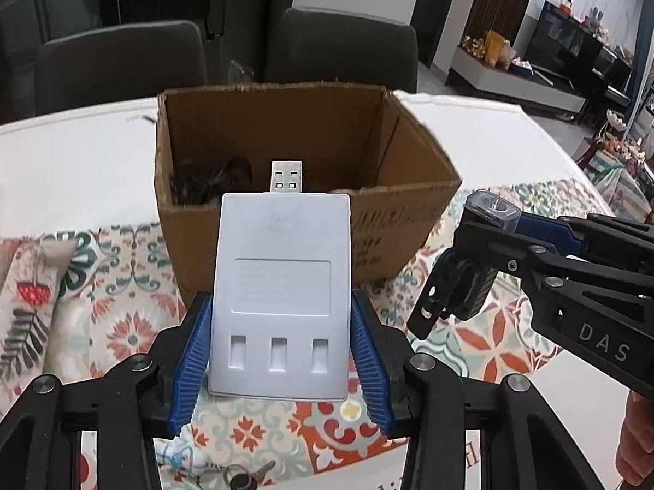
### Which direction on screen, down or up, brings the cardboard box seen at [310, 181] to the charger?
down

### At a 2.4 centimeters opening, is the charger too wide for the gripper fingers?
yes

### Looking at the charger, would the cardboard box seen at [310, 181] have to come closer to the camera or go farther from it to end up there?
closer

